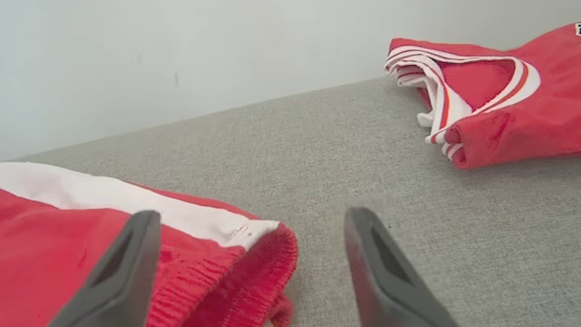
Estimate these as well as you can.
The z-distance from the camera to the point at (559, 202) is 24.5 cm.
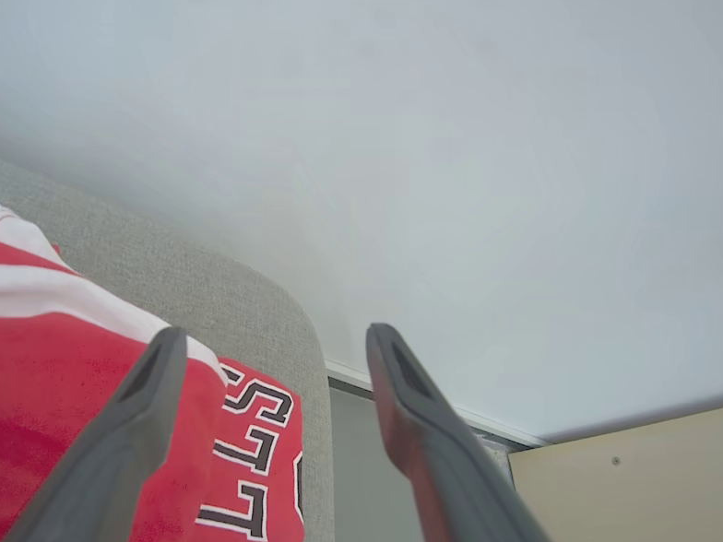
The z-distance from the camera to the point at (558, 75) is 35.8 cm.
